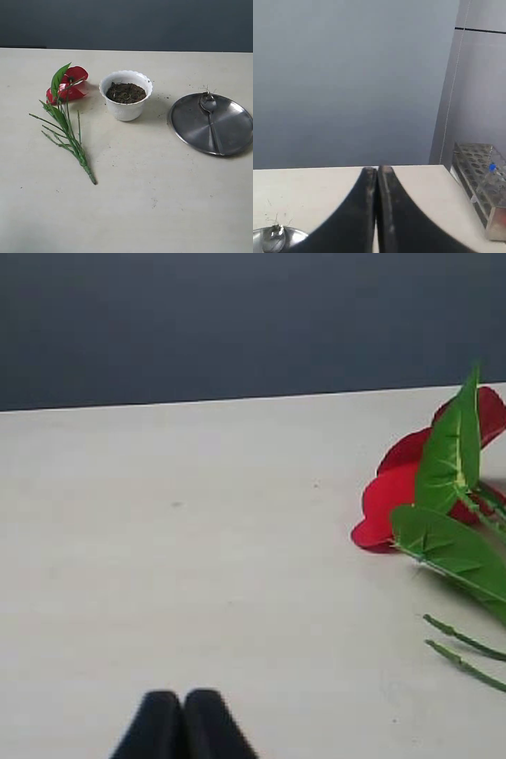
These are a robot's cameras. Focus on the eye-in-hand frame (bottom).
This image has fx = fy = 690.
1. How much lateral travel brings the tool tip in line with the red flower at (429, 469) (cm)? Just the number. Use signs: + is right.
+14.5
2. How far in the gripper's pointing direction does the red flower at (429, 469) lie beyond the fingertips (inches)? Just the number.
11.4
